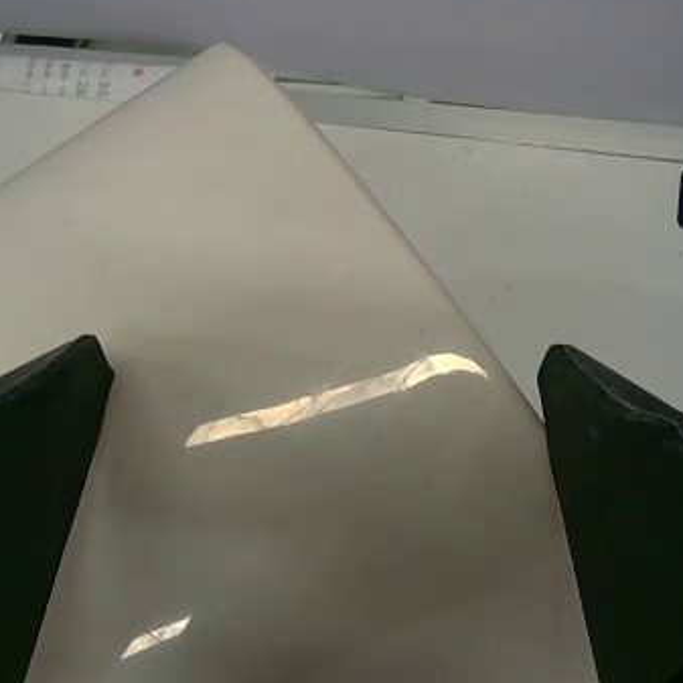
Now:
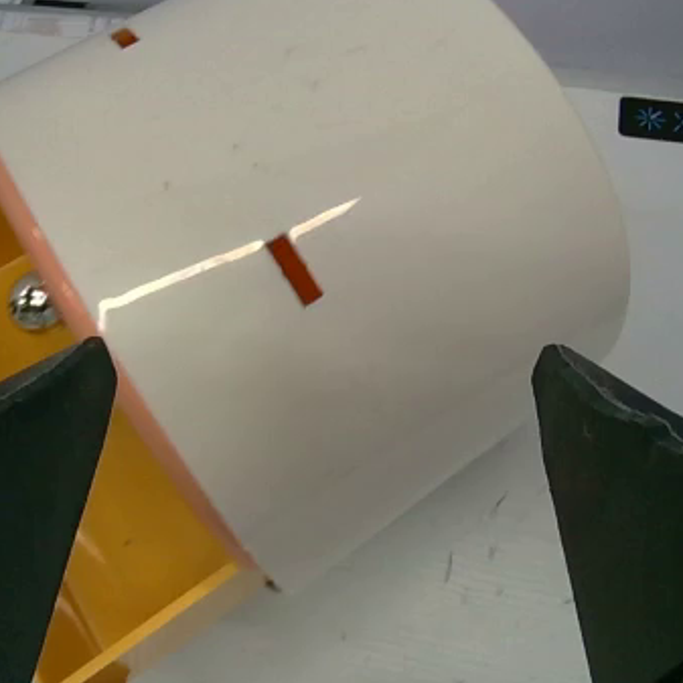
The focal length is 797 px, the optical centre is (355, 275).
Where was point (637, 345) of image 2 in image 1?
out of view
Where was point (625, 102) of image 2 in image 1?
out of view
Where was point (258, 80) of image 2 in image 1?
out of view
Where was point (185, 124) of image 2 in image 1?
out of view
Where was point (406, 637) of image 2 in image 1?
out of view
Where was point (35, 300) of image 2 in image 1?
out of view
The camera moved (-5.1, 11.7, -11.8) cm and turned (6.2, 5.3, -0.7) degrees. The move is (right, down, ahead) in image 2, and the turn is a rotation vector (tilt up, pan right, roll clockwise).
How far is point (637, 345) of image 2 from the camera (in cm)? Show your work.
Match in image 1: out of view, so can't triangulate
Depth by eye ≈ 46.8 cm
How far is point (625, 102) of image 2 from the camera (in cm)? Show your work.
Match in image 1: out of view, so can't triangulate
Depth by eye ≈ 54.9 cm
